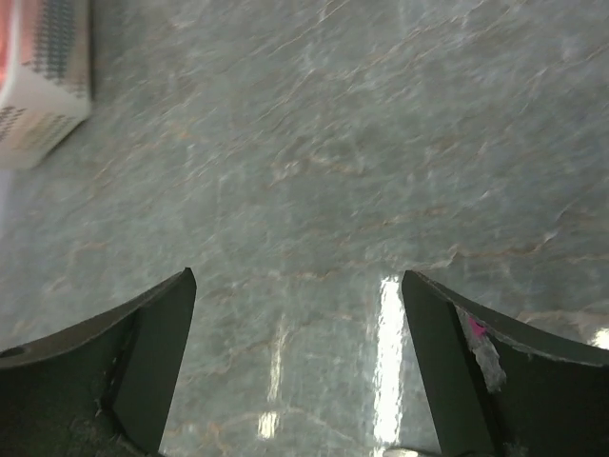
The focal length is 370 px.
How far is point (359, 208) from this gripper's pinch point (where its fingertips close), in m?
0.112

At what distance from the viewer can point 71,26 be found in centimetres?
49.9

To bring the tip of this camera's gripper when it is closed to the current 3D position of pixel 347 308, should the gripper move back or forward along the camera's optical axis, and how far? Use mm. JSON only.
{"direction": "forward", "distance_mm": 94}

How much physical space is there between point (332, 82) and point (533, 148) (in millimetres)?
144

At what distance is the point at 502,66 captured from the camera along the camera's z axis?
21.0cm

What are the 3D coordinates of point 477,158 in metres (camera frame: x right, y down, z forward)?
(0.099, -0.040, 0.211)

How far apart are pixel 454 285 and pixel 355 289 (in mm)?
62

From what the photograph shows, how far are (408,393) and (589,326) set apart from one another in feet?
0.320

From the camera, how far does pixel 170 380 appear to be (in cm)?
12.4

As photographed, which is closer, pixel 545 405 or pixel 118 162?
pixel 545 405

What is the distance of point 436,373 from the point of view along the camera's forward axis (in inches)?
4.57

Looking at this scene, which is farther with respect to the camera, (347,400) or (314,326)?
(314,326)

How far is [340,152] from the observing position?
0.263 meters

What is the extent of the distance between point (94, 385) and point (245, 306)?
0.707ft

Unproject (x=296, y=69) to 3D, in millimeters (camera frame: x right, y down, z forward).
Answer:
(-5, -128, 297)

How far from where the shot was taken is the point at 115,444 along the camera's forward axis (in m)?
0.088

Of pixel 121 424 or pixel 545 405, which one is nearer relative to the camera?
pixel 545 405

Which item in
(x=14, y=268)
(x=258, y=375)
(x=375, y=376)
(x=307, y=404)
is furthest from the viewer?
(x=14, y=268)

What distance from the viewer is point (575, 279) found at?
178 mm

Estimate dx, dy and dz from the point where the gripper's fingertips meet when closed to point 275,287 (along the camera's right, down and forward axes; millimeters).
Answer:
(-18, 22, 129)

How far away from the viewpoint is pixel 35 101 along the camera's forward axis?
1.467 ft

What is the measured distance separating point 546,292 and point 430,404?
103mm

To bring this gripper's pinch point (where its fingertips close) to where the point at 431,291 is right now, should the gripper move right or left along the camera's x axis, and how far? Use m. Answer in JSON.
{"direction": "right", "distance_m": 0.044}

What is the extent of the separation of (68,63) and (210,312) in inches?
15.61

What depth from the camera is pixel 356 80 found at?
26.4 centimetres

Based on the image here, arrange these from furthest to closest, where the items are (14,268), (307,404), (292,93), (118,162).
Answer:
1. (14,268)
2. (118,162)
3. (292,93)
4. (307,404)

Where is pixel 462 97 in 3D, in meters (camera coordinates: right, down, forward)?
(0.095, -0.078, 0.220)
